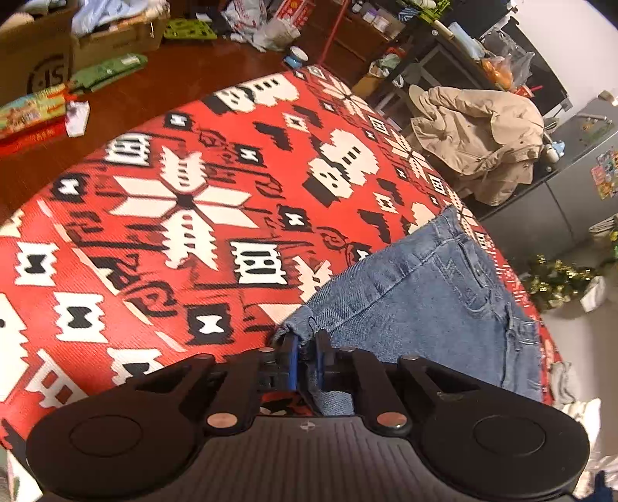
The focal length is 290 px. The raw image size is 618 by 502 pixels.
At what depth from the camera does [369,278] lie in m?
0.216

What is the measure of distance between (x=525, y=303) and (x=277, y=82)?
0.558 m

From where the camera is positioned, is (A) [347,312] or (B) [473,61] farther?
(B) [473,61]

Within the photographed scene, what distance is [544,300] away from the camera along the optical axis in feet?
3.784

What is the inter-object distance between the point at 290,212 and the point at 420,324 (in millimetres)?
139

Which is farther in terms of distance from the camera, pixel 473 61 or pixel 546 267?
pixel 546 267

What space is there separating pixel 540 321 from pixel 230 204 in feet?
2.128

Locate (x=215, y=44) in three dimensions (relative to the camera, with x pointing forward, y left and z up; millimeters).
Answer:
(1118, 493, 1196)

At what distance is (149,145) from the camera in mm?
165

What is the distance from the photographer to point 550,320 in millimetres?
1142

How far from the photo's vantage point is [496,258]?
422mm

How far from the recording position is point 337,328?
0.181 metres

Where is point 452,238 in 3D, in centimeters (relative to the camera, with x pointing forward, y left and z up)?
(31.5, -17.4, 3.8)

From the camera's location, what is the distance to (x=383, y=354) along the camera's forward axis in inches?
7.54

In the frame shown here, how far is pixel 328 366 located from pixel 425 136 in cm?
93.1

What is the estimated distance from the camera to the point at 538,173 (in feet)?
3.566

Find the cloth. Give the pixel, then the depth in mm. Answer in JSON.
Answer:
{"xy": [174, 201], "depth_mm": 161}

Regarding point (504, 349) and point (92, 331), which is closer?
point (92, 331)
